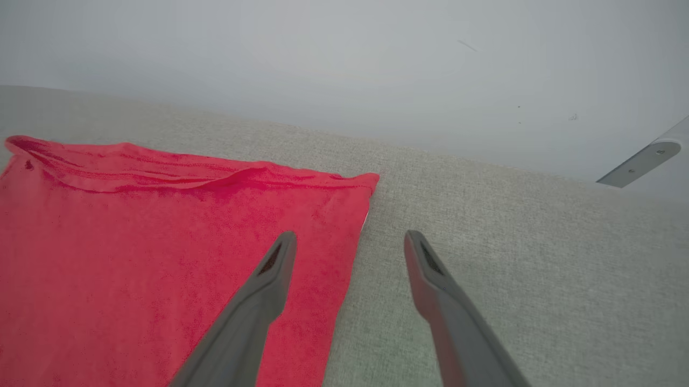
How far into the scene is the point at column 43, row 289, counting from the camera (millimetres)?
207 millimeters.
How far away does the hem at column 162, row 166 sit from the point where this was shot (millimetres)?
274 millimeters.
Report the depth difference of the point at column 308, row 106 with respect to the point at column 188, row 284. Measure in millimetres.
197 millimeters.
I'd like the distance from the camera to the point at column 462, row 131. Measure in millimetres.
380 millimeters.
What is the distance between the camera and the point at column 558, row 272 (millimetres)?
213 millimeters.
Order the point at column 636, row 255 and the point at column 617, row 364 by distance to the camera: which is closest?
The point at column 617, row 364.
